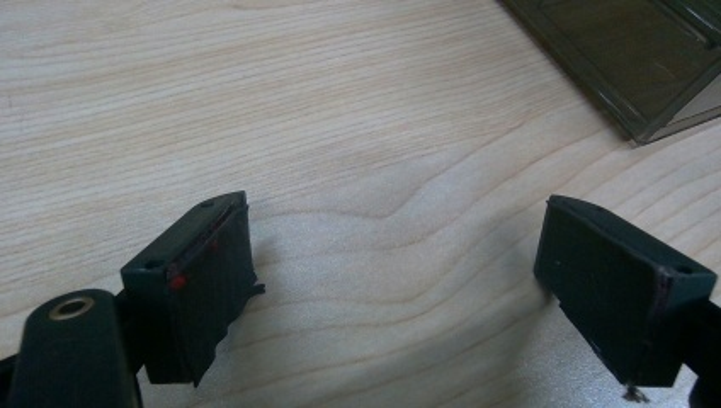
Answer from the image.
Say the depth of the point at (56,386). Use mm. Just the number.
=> 46
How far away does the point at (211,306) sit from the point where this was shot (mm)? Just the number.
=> 71
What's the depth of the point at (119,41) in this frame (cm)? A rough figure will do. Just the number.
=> 14
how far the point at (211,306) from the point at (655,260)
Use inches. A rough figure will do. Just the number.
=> 3
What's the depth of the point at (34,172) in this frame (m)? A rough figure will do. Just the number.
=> 0.11
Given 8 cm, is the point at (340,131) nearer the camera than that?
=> no
